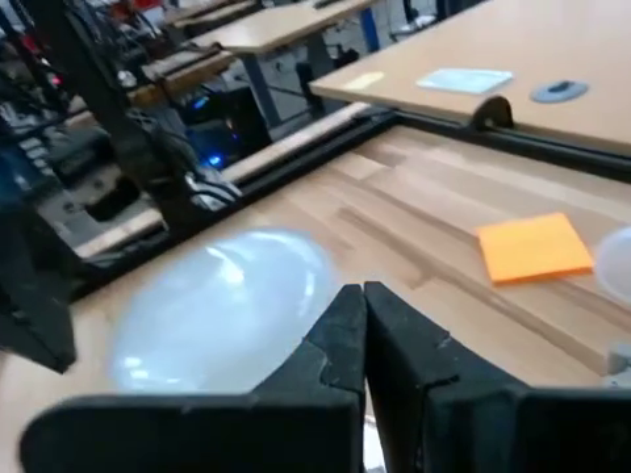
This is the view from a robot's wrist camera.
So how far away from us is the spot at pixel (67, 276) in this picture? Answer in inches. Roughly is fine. Approximately 9 inches.
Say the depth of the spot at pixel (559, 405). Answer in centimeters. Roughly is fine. The depth is 3 centimeters.
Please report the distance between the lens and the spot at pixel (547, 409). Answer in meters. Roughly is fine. 0.03 meters, roughly.
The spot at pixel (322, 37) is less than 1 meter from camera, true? No.
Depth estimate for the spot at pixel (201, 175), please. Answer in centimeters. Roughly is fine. I'd say 64 centimeters.
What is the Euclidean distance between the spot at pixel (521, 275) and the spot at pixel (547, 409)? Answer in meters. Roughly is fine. That's roughly 0.34 meters.
